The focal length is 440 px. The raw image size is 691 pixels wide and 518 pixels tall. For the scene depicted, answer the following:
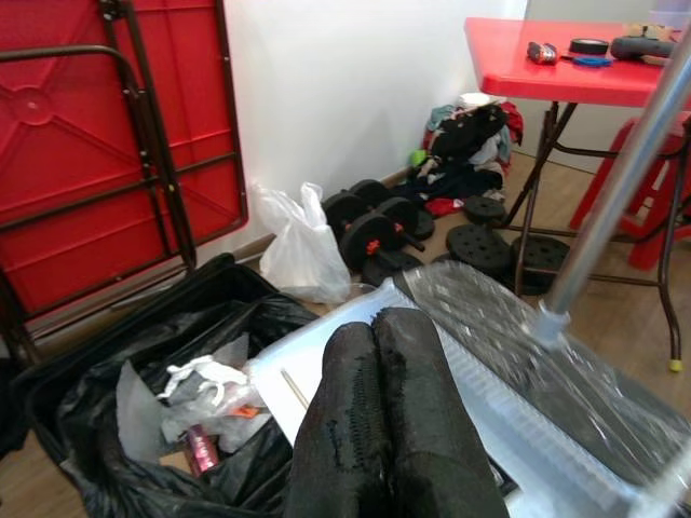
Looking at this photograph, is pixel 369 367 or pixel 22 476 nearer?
pixel 369 367

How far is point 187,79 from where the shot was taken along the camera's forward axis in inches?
39.68

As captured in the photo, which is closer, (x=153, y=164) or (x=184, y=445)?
(x=184, y=445)

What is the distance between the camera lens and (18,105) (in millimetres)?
796

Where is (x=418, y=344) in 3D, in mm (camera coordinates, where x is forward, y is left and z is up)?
(80, -13, -16)

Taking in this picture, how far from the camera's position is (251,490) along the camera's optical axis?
70.3cm

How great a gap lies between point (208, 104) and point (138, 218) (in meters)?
0.325

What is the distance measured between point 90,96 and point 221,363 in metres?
0.592

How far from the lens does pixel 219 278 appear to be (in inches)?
37.37

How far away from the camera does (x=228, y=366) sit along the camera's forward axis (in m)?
0.854

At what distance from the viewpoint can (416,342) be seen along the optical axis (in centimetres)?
8.1

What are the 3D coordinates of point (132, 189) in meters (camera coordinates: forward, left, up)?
(1.004, 0.497, 0.150)

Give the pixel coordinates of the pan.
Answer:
[475, 357]

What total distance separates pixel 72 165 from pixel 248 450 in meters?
0.672

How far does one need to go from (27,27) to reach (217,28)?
1.243 feet

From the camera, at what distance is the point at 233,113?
1.125 metres

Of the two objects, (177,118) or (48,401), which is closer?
(48,401)

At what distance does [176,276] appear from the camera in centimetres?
117.3
